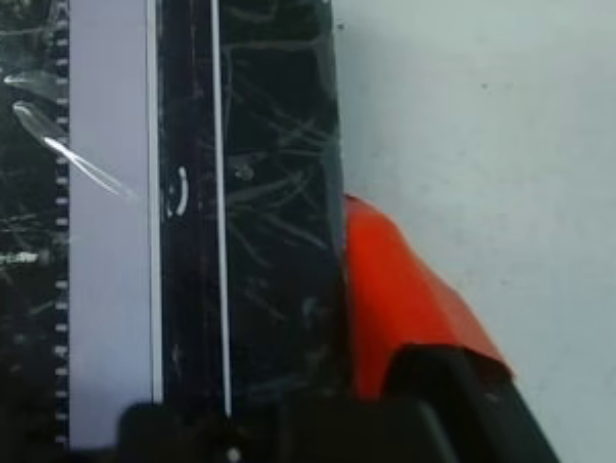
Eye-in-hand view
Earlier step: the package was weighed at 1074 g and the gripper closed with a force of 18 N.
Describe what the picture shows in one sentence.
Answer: A shiny, dark item with a lavender stripe lies on the left, with a bright orange flap beside it, a pale surface on the right and black gripper parts along the bottom.
does the camera sit more than 0.24 m from the spot at (x=402, y=275)
Return a boolean.
Answer: false
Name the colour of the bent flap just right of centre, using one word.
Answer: Orange
I'd like the distance from the camera to the spot at (x=353, y=371).
Answer: 0.101 m
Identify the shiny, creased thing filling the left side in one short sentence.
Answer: It looks like a dark package with a glossy plastic covering.
What's the range from the camera to the spot at pixel (x=246, y=21)?
Answer: 0.108 m
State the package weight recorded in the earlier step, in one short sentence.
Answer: The package weighed 1074 g.
